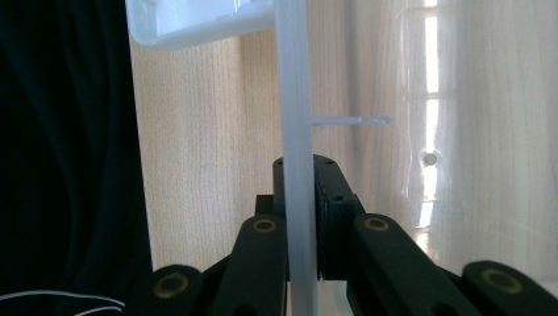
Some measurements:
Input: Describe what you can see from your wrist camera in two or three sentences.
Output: A long, pale strip runs up the view in front of the black gripper, with a thin piece sticking out to its right. Behind it is a light wood-grain surface, with part of a whitish plastic object at the top and a shiny, see-through area on the right. Dark fabric fills the left side, with a thin white cord near the bottom.
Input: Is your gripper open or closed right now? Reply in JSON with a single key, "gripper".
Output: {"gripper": "closed"}
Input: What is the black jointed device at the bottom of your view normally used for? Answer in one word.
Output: Gripping
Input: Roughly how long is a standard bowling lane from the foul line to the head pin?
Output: It is about 18 metres, or 60 feet, long.
Input: Depth estimate for the spot @ (x=298, y=131), please. (Unit: centimeters) No need to be exact. Just the number.
Output: 6
Input: Could you work out the distance between the point at (x=46, y=235) and the spot @ (x=298, y=131) in centimeters? No need to be exact. Just the number.
Output: 17
